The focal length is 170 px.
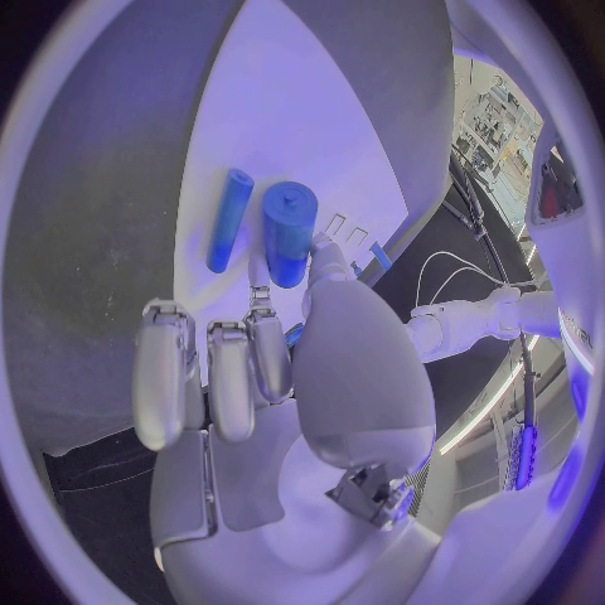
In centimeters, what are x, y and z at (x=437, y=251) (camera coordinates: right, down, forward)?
(60.8, -17.3, 56.7)

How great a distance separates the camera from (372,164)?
132mm

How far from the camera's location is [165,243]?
8.1 cm

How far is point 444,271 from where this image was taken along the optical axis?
56.6 cm

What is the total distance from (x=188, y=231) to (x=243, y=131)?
53mm

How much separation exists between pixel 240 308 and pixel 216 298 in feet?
0.128

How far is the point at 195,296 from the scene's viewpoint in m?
0.123

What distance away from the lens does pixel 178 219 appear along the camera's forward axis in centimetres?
7.4

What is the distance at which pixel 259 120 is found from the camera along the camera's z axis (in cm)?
6.3

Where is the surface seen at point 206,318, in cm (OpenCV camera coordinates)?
(-8.7, 1.3, 15.1)

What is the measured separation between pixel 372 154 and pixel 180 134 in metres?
0.147

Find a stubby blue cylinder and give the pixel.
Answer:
[289, 232]

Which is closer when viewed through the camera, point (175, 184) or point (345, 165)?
point (175, 184)

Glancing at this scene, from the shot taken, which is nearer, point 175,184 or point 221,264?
point 175,184

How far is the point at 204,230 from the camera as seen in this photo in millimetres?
90

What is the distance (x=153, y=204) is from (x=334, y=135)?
11.3 cm

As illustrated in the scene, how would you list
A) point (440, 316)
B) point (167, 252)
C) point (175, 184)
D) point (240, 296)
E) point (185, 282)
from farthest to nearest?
point (440, 316) > point (240, 296) > point (185, 282) > point (167, 252) > point (175, 184)

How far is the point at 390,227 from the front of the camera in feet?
0.946
